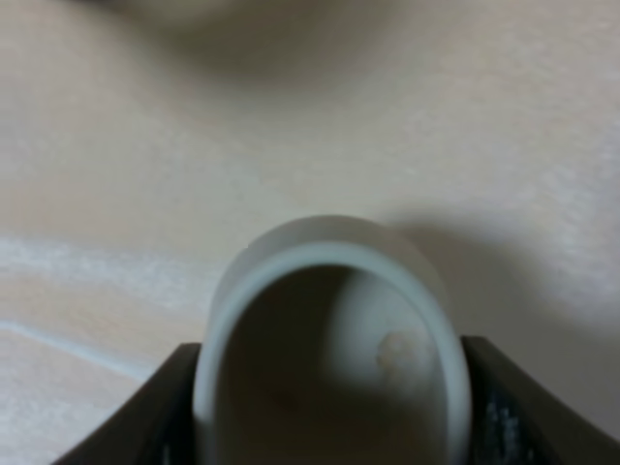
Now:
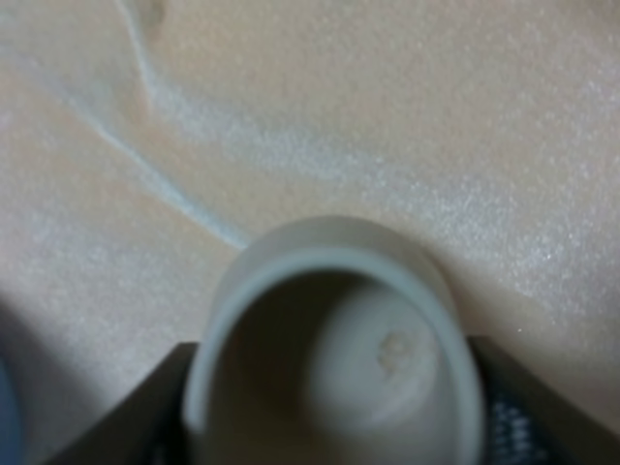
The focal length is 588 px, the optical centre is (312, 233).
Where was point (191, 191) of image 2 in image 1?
out of view
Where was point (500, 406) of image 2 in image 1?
on the gripper
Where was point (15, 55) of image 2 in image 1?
out of view
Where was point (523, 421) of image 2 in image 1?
on the gripper
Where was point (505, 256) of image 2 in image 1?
[205, 308]
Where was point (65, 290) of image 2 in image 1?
out of view
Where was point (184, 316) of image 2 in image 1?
out of view
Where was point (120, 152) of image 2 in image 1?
out of view
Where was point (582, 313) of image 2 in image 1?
hidden
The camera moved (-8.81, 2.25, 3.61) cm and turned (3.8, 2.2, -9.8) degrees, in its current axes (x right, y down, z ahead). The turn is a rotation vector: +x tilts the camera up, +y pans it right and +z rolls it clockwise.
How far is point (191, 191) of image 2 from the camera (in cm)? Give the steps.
Same point in image 1: out of view, so can't triangulate
Depth: about 14.1 cm
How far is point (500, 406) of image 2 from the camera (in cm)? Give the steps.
Same point in image 1: it moves with the camera, so can't triangulate
Depth: about 9.4 cm
